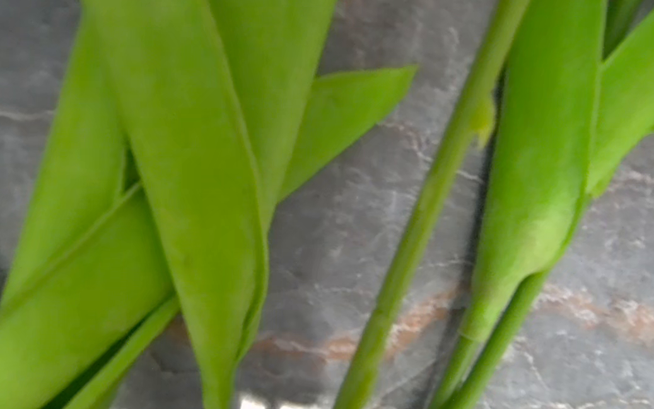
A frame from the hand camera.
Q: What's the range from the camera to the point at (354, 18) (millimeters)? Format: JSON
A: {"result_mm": 92}
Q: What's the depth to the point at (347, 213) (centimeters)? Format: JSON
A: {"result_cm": 10.0}
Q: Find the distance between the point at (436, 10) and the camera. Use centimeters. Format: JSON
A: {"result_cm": 9.8}
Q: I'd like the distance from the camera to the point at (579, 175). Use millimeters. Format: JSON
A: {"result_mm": 93}
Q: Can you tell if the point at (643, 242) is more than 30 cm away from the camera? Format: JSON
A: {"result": false}
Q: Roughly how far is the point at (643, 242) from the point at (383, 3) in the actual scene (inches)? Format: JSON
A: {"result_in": 3.9}
